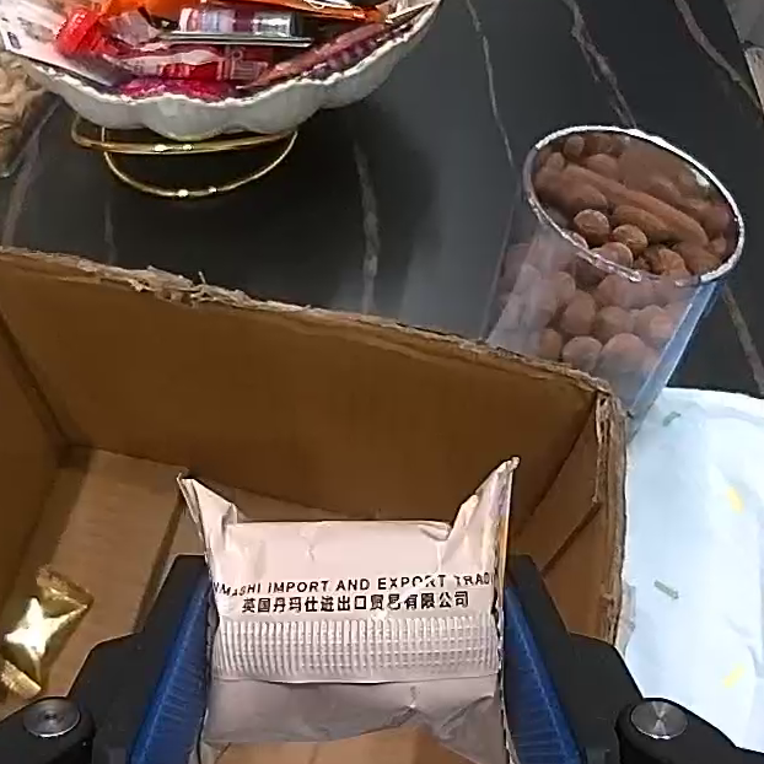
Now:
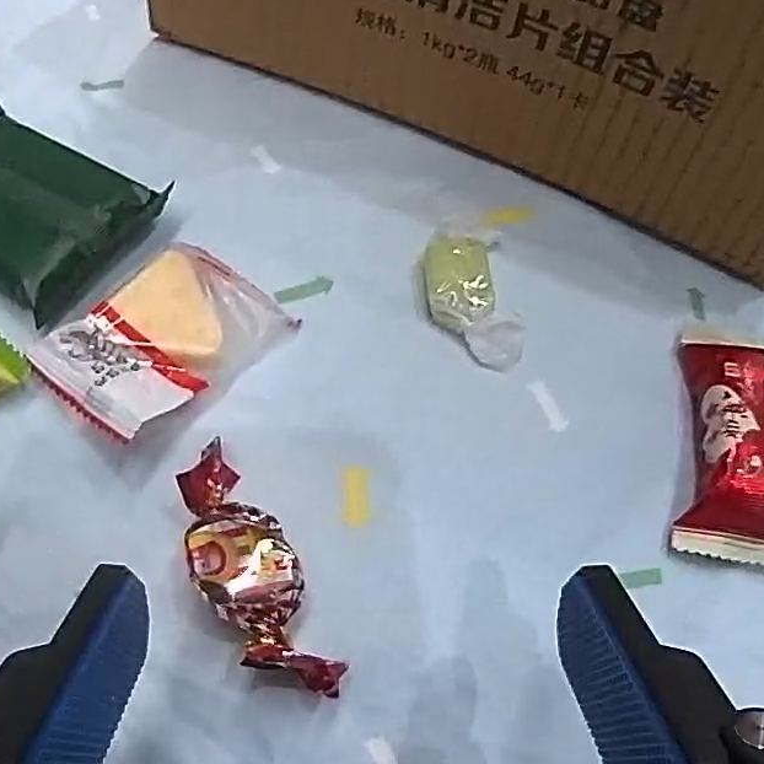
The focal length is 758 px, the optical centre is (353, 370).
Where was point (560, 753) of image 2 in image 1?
out of view
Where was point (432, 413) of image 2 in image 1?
out of view
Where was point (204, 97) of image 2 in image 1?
hidden
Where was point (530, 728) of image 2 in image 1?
out of view
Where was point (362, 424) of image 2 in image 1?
out of view
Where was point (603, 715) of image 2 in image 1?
on the gripper
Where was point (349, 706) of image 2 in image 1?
out of view
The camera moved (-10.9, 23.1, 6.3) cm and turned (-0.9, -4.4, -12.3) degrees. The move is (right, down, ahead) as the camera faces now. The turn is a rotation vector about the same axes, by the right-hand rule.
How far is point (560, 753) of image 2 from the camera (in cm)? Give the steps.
Match in image 1: out of view, so can't triangulate
Depth ~ 14.1 cm
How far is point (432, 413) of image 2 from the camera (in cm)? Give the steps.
Match in image 1: out of view, so can't triangulate
Depth ~ 18.3 cm
